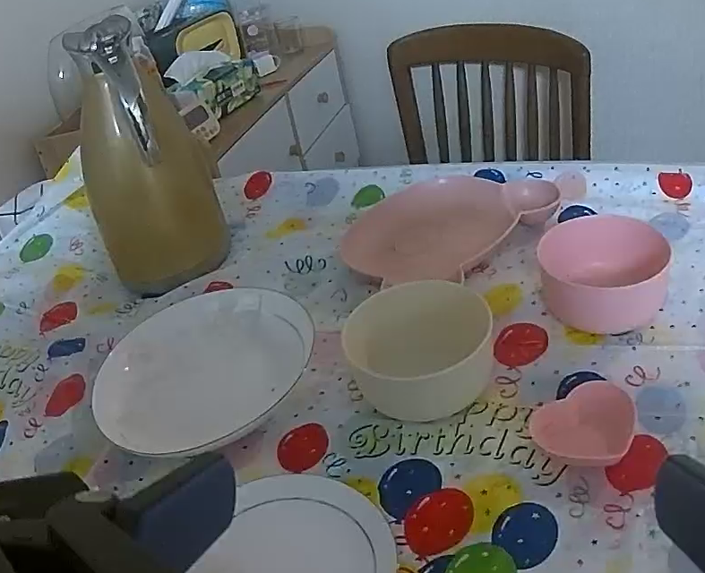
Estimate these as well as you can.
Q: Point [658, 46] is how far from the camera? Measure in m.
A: 1.237
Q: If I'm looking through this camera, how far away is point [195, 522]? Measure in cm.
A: 11.3
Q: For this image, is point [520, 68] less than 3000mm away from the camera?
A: yes
